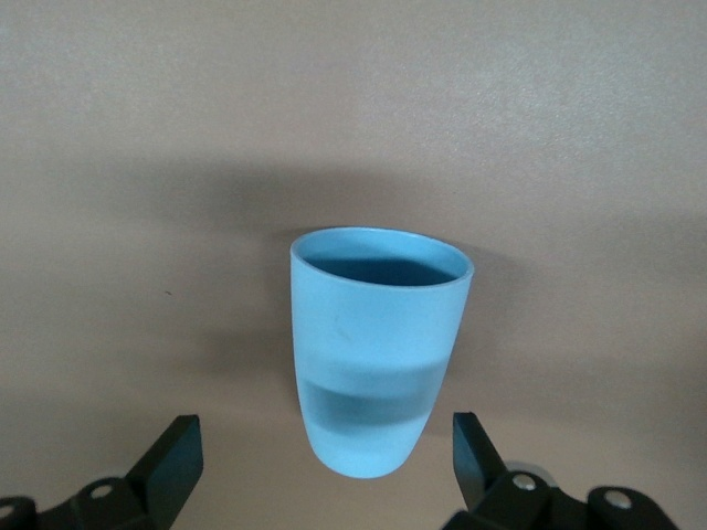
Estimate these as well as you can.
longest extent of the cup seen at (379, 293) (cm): 12.0
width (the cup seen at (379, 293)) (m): 0.071
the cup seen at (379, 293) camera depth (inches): 6.4
